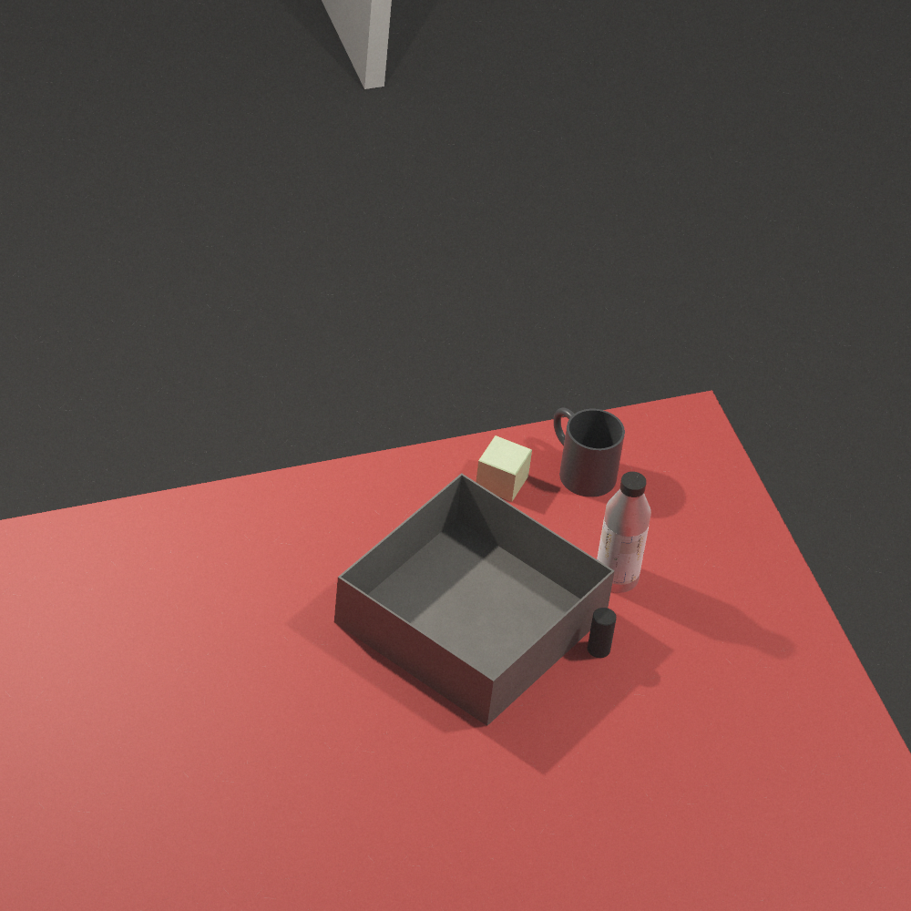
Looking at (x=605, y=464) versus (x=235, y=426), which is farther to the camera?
(x=235, y=426)

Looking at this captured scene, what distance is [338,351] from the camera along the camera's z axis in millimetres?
5040

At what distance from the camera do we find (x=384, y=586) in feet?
12.098

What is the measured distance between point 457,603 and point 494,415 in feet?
4.301

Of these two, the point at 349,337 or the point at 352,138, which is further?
the point at 352,138

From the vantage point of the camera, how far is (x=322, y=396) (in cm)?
496.3

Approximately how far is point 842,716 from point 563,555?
0.382m

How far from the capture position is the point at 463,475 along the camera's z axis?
12.201ft

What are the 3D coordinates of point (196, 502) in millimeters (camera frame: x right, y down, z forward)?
(-318, 58, 3762)

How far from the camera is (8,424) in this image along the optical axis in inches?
191.37

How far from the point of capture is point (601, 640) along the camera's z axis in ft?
11.867

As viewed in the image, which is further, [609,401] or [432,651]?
[609,401]

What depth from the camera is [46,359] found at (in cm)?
497.0

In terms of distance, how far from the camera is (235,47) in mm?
5572

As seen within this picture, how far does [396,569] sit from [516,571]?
145 millimetres

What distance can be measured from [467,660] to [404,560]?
169mm

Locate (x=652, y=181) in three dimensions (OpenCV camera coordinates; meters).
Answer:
(0.348, -0.483, 5.407)
